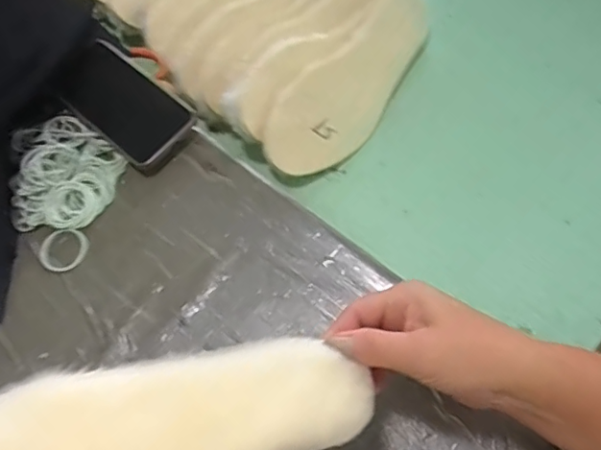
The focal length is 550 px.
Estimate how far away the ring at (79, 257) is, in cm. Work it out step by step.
Edges: (38, 251), (88, 251)
Actual size ~ 4.5 cm
Size in pixels = 88 - 38 = 50 px
Distance = focal length * actual size / size in pixels = 550 * 4.5 / 50 = 49.5 cm
